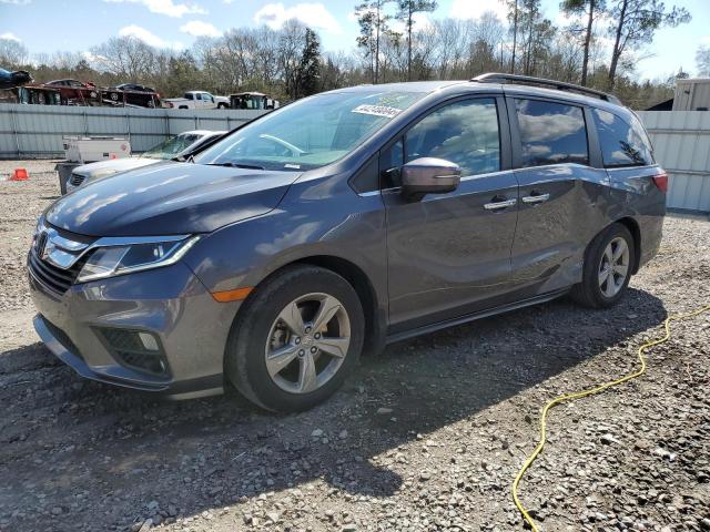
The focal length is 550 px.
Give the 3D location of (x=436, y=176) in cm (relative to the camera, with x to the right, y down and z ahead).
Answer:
(44, -49, 301)

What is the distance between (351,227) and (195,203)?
31.8 inches

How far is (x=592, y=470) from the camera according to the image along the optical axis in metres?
2.62

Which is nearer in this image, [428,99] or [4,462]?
[4,462]

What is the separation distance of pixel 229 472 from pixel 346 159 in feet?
5.63

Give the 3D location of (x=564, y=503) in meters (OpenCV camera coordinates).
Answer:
(0.91, 1.03, 2.40)

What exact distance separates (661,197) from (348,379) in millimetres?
3576

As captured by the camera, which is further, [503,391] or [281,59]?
[281,59]

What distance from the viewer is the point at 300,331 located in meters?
2.87

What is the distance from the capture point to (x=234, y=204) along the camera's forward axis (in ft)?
8.80

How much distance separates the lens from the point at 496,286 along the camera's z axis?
12.5 ft

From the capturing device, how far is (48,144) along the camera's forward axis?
2433 cm

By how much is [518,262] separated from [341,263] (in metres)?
1.50

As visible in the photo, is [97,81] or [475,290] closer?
[475,290]

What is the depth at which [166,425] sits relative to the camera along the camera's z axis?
2895 mm

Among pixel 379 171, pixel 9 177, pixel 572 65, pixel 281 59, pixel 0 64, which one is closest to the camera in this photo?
pixel 379 171

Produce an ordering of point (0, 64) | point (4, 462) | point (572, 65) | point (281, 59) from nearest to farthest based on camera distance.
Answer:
point (4, 462), point (572, 65), point (0, 64), point (281, 59)

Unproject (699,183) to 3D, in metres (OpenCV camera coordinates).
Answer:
(7.40, -1.78, 11.86)

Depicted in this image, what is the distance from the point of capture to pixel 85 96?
3228 cm

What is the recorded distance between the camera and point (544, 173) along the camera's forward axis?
3.99m

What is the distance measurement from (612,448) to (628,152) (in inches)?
119

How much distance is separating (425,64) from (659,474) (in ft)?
167

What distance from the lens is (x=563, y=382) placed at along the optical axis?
138 inches
